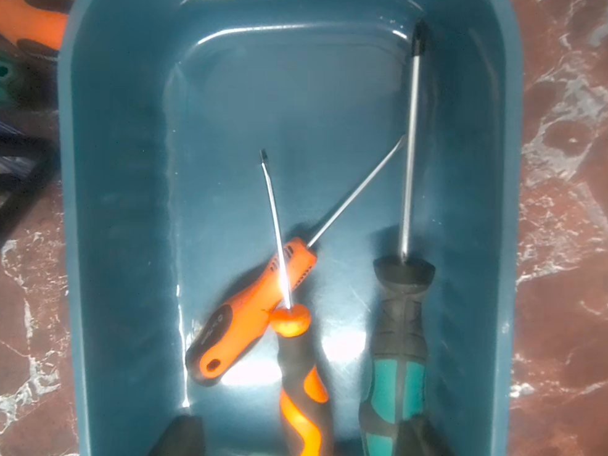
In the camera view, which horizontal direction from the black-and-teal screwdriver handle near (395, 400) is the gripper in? left
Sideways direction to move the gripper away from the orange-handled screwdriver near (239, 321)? right
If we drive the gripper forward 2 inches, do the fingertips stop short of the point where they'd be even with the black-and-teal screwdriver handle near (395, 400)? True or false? true
